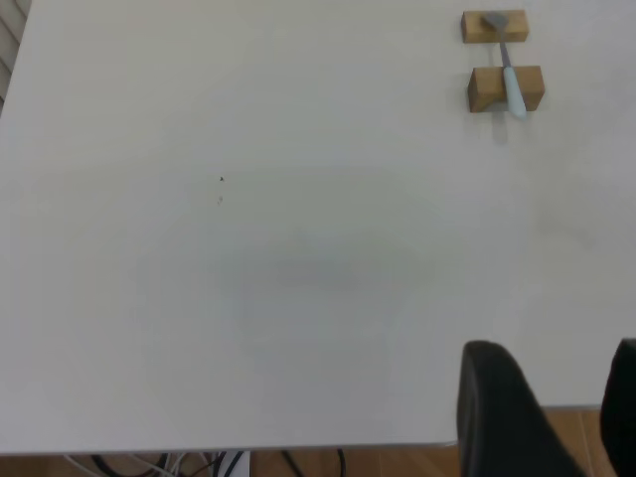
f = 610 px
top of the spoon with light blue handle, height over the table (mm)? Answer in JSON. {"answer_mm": 37}
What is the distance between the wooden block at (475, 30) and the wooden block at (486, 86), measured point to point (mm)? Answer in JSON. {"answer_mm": 85}
